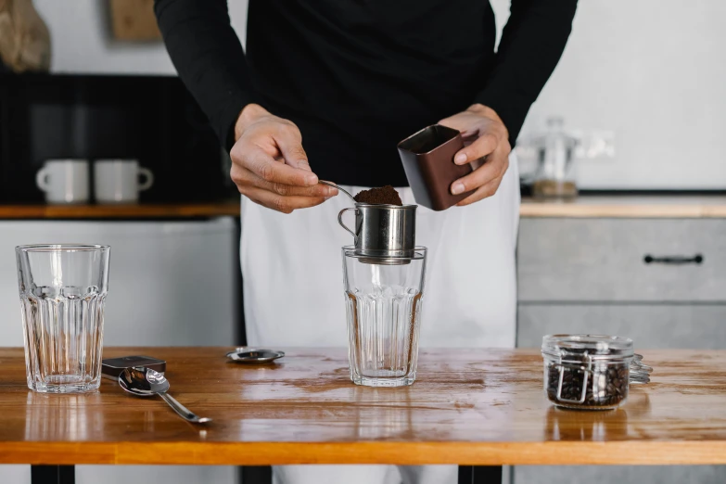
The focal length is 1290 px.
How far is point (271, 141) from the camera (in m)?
1.478
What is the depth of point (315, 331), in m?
1.845
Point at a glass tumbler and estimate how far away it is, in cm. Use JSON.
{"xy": [63, 315], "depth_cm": 128.5}
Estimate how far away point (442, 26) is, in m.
1.841
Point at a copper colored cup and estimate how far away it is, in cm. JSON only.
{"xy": [434, 166], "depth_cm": 140.7}
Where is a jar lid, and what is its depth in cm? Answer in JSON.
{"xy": [587, 346], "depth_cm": 123.4}
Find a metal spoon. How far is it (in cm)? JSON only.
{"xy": [154, 387], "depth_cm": 125.2}
